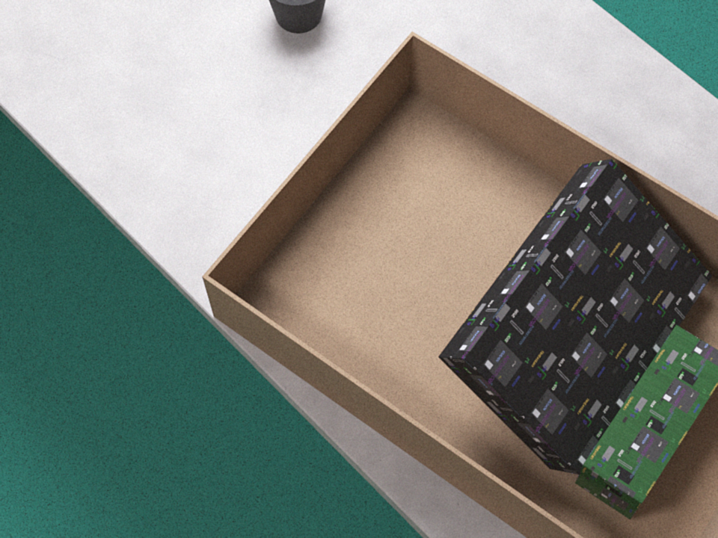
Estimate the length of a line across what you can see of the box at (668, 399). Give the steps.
Physical span: about 20.9 cm
Edges: (601, 500), (706, 343)
Span in the image = sqrt((706 - 601)^2 + (500 - 343)^2) = 189 px
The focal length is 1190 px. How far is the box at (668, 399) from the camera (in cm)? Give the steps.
Distance = focal length * physical span / span in the image = 1190 * 20.9 / 189 = 131.6 cm
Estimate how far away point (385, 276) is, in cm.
143.2
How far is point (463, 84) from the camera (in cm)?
144.7
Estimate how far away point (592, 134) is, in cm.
151.7
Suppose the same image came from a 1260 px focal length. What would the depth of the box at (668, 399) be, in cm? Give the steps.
Distance = focal length * physical span / span in the image = 1260 * 20.9 / 189 = 139.3 cm
